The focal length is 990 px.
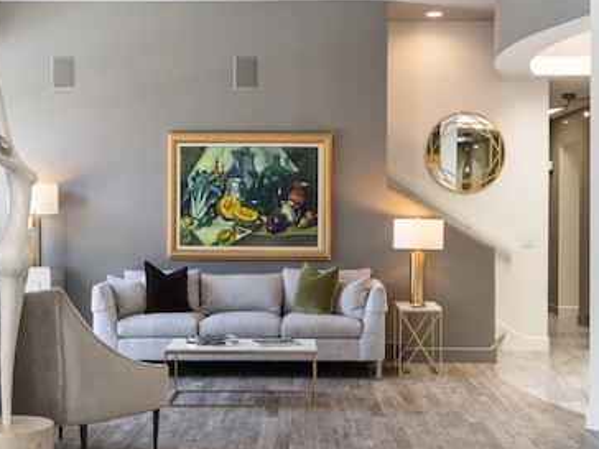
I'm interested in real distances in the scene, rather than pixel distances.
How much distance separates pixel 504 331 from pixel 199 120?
3.68m

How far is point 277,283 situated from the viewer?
8500mm

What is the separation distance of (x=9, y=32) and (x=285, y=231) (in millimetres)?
3086

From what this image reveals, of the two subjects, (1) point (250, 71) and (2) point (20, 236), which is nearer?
(2) point (20, 236)

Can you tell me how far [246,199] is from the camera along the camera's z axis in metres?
8.77

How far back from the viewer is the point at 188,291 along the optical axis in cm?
833

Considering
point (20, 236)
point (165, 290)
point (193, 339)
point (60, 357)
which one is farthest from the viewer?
point (165, 290)

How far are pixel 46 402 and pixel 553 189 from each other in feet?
34.6

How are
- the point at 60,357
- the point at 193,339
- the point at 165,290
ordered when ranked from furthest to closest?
the point at 165,290
the point at 193,339
the point at 60,357

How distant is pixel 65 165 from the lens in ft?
28.9

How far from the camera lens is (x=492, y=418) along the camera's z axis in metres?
6.30

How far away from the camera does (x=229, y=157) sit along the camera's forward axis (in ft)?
28.8

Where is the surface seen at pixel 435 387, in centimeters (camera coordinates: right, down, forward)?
(103, 124, 752)

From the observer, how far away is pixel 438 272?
8.84m

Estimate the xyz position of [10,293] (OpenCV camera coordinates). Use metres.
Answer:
(-1.21, 0.29, 4.12)

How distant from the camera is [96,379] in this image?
16.2ft

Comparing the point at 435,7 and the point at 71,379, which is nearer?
the point at 71,379

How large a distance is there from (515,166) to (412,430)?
14.3ft

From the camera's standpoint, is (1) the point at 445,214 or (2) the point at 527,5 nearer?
(2) the point at 527,5

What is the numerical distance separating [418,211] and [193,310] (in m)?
2.19

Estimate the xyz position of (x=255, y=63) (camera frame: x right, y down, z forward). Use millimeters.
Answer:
(-392, -1448, 8828)

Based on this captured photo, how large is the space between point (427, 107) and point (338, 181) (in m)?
1.42

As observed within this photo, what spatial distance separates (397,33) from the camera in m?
9.61
